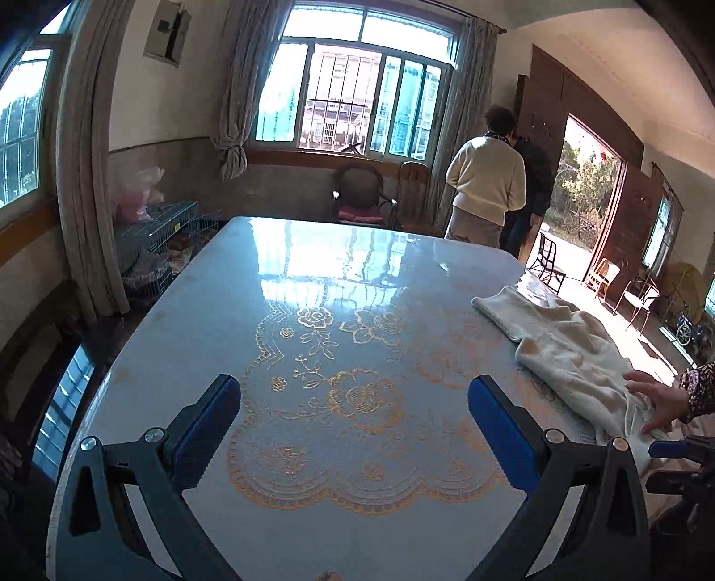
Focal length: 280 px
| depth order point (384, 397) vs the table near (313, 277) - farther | the table near (313, 277) |
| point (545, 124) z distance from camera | 184.5 cm |
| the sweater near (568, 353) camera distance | 34.0 cm |
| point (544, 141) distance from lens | 195.2 cm |
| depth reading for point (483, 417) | 9.2 cm |
